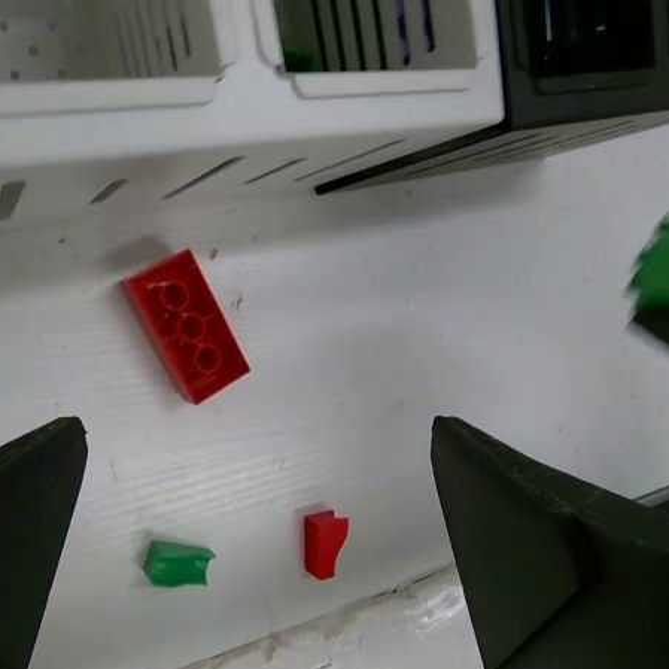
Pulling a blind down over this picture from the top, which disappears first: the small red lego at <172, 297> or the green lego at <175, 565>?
the small red lego

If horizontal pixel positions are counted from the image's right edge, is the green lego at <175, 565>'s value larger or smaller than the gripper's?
larger

